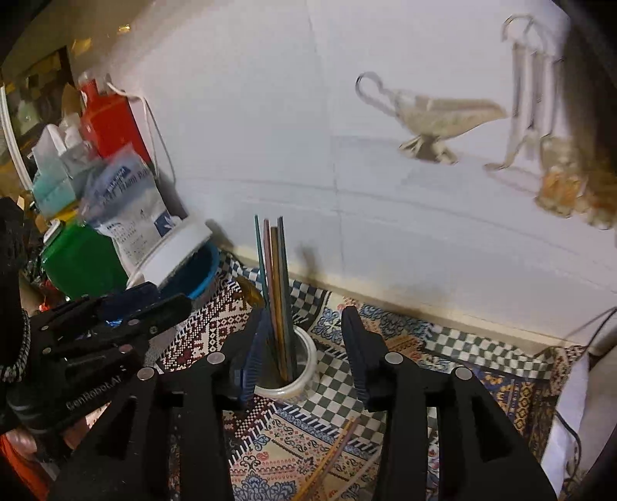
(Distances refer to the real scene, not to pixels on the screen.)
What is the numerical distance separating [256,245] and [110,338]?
0.356m

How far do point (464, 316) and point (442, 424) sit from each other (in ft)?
0.973

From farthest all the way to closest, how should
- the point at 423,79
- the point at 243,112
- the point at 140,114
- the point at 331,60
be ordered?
the point at 140,114 > the point at 243,112 > the point at 331,60 > the point at 423,79

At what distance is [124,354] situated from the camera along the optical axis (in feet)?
0.259

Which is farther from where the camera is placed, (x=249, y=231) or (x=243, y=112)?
(x=249, y=231)

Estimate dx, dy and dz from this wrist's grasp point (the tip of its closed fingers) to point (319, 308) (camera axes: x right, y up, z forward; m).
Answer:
(0.028, -0.052, 0.257)

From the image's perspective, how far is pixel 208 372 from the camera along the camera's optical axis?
72 mm

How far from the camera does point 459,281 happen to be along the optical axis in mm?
253

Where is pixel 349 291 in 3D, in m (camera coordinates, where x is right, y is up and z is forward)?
(0.075, -0.058, 0.362)

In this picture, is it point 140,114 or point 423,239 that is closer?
point 423,239

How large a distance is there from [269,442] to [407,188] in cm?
35.4

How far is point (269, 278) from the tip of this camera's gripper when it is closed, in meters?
0.138

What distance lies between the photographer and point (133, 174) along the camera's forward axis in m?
0.334

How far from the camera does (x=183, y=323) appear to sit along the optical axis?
1.346 ft

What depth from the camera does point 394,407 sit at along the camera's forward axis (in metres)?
0.056

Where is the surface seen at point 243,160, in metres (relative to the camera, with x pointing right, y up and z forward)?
(-0.079, 0.129, 0.302)

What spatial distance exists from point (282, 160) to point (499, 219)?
25.5 centimetres

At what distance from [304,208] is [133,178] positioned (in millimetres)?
315

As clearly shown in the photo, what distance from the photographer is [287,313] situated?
0.870ft

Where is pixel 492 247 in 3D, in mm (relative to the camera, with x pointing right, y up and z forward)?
(208, 8, 198)

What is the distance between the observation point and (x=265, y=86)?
0.207m

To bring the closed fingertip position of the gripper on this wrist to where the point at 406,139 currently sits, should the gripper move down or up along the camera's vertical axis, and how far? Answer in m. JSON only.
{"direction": "up", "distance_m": 0.141}

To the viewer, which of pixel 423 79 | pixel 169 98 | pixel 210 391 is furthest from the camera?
pixel 169 98

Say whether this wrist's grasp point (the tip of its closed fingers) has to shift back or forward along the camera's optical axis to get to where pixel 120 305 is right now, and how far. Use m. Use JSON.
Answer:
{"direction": "forward", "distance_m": 0.024}

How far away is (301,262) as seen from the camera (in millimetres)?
399

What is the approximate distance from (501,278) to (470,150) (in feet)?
0.535

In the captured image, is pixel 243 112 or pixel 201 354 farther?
pixel 201 354
